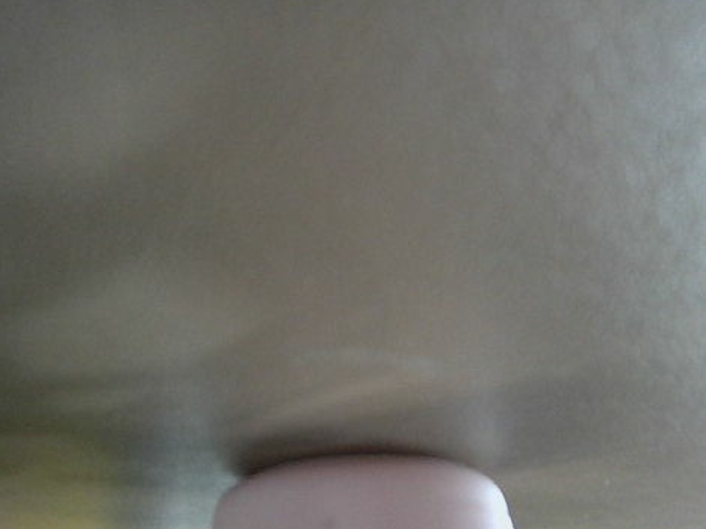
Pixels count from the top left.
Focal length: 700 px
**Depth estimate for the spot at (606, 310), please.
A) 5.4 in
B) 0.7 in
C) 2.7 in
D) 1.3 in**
C

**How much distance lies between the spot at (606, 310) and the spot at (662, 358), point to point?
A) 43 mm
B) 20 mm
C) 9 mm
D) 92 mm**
B

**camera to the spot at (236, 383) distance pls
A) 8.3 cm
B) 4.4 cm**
A

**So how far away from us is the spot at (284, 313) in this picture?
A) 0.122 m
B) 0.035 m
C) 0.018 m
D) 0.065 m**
D

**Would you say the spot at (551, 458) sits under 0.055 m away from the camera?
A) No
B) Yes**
A

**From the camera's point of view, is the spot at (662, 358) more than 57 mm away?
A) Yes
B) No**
A

